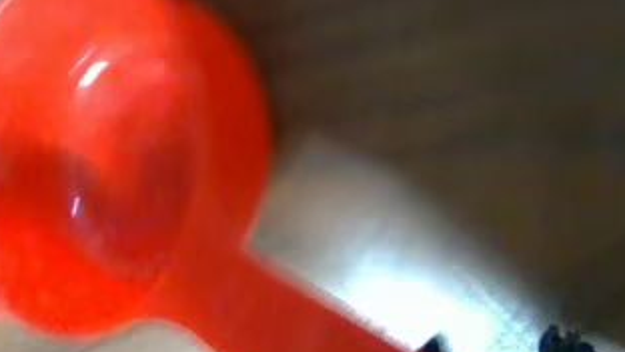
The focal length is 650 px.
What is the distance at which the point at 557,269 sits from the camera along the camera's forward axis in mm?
118

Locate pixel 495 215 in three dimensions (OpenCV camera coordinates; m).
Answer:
(0.031, 0.007, 0.120)

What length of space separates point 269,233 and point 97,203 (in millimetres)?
36

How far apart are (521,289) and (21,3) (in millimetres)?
105

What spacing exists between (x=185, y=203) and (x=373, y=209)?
36 mm

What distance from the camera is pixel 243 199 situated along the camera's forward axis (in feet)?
0.402

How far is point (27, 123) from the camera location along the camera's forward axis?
12.5cm

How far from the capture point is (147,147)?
0.126 meters

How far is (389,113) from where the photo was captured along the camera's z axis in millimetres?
122

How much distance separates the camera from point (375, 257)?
12.7cm

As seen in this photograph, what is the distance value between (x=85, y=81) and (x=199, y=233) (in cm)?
4.2

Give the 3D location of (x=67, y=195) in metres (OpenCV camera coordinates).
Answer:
(-0.051, 0.004, 0.130)

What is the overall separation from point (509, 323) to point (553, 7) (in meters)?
0.054

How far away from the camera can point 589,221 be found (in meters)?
0.116

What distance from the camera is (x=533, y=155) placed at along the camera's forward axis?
0.382ft

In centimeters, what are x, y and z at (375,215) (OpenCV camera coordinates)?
(1.1, 0.7, 12.5)

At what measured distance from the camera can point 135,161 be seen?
0.127 metres

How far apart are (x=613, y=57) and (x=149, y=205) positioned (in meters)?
0.084
